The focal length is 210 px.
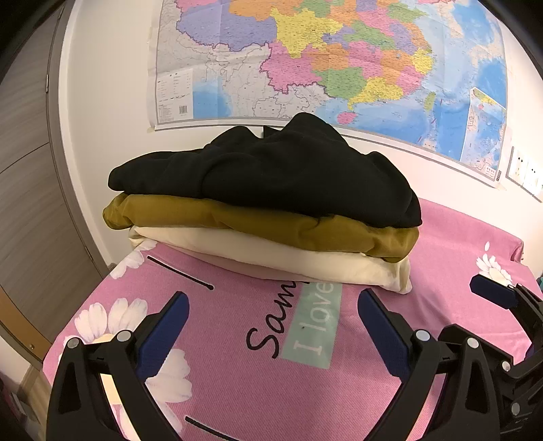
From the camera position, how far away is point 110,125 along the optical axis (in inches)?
20.72

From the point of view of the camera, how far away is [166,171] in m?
0.231

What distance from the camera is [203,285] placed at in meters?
0.236

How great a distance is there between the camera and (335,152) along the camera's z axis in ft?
0.685

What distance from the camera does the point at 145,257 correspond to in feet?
0.861

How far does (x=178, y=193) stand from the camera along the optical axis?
0.736 ft

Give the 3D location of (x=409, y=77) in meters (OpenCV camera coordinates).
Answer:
(0.267, -0.302, 0.254)

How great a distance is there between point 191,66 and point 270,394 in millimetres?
623

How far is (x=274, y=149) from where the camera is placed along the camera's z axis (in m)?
0.242

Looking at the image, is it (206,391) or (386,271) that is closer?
(206,391)

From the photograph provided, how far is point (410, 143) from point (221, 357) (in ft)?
1.560

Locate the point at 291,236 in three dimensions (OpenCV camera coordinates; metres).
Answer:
(0.019, 0.004, 0.204)

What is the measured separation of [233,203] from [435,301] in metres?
0.294

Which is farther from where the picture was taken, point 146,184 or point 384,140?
point 384,140

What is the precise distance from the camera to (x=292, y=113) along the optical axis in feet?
1.248

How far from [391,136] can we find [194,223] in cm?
39.3

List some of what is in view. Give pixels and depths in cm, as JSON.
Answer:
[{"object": "black garment", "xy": [271, 176], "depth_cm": 20.3}, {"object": "large wall map", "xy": [339, 61], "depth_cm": 28.8}, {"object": "pink bed cover", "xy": [237, 390], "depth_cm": 14.1}]
